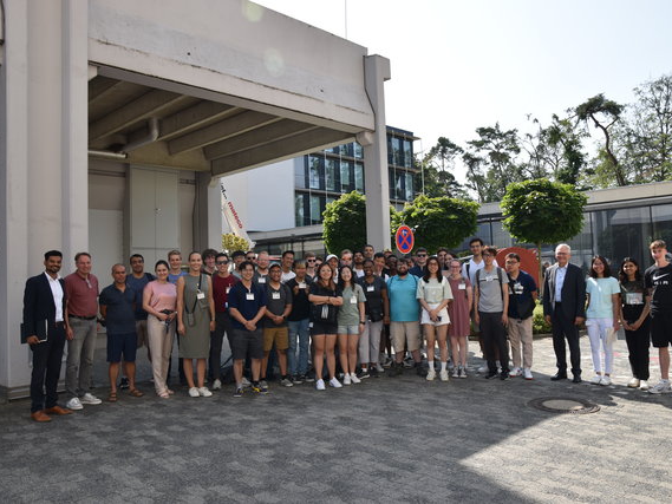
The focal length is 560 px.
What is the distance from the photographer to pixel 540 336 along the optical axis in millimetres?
12364

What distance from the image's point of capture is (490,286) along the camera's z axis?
819 centimetres

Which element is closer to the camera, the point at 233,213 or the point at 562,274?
the point at 562,274

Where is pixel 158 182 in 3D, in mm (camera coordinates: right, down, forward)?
(-5054, -1991, 16012)

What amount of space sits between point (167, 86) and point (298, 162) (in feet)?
152

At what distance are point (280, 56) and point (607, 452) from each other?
8.63m

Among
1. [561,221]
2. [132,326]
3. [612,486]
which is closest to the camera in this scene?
[612,486]

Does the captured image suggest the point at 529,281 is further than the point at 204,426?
Yes

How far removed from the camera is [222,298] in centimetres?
794

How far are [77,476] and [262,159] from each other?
1123 cm

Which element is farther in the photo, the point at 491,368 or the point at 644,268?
the point at 644,268

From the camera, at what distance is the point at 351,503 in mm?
3731

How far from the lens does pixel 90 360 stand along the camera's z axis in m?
7.20

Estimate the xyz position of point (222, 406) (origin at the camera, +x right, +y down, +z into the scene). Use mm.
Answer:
(-1363, 1862, 6726)

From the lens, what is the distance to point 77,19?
7656 mm

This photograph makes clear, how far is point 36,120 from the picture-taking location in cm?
744

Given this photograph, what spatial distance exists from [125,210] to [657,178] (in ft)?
131

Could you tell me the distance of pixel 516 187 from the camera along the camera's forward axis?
17.8 m

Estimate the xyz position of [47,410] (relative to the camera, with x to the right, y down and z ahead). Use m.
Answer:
(-3.27, 1.80, 6.41)

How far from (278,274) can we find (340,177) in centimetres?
4912

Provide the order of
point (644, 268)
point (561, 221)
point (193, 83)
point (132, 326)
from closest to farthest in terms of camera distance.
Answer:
point (132, 326), point (193, 83), point (561, 221), point (644, 268)

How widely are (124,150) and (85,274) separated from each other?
8.38 m

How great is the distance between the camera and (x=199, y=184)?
1702 centimetres
